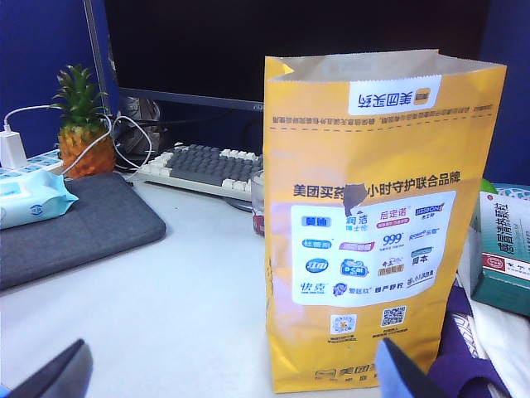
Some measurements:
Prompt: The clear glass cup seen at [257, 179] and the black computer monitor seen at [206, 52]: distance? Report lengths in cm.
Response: 23.3 cm.

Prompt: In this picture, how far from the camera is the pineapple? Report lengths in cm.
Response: 73.3 cm.

